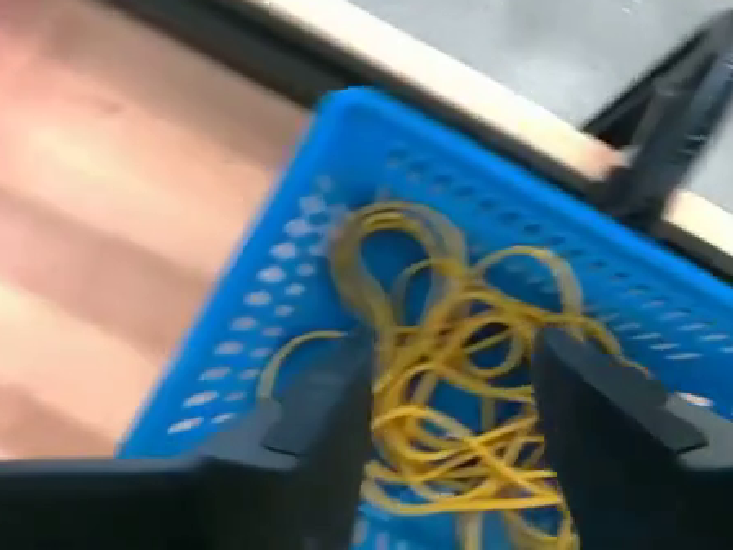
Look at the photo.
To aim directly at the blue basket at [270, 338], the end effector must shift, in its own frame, down.
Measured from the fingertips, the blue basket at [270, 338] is 74 mm away.
